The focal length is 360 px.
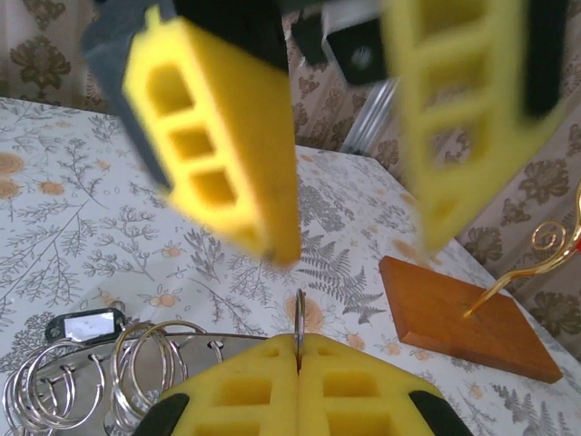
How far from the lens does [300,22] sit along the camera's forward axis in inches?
5.44

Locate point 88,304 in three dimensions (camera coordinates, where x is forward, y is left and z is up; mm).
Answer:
(267, 155, -66)

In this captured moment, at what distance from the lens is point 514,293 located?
55.8cm

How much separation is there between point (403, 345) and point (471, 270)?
10.27 inches

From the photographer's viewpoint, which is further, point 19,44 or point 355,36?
point 19,44

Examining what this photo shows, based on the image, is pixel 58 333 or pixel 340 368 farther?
pixel 58 333

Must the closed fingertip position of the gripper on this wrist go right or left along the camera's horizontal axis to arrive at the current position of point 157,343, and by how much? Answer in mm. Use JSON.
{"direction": "left", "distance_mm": 95}

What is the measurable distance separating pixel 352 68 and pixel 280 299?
0.810 ft

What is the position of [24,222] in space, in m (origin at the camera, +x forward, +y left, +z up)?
(0.299, 0.230, -0.005)

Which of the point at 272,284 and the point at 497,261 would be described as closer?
the point at 272,284

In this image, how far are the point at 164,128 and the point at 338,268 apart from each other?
1.214ft

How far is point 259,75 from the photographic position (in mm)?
90

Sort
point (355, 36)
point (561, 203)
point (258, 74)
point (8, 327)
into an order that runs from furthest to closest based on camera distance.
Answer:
1. point (561, 203)
2. point (8, 327)
3. point (355, 36)
4. point (258, 74)

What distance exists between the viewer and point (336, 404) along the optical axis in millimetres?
61

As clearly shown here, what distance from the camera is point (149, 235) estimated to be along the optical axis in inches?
13.58

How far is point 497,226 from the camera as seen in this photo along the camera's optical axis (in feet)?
1.911

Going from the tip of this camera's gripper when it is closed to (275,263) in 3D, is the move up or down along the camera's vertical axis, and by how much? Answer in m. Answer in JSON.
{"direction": "up", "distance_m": 0.024}

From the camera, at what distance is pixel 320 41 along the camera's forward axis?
143 millimetres

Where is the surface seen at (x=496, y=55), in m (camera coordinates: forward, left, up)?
(0.054, -0.031, 0.025)

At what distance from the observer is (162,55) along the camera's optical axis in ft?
0.214

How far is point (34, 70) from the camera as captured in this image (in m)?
0.489

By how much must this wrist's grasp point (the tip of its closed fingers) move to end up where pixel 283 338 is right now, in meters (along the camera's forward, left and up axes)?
(-0.006, 0.004, 0.006)

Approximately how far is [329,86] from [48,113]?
1.607ft

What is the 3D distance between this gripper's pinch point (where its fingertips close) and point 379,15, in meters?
0.121

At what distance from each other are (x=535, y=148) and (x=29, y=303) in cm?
30.6

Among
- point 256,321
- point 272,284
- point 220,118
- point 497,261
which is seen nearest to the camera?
point 220,118

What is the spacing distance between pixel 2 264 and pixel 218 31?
0.289 meters
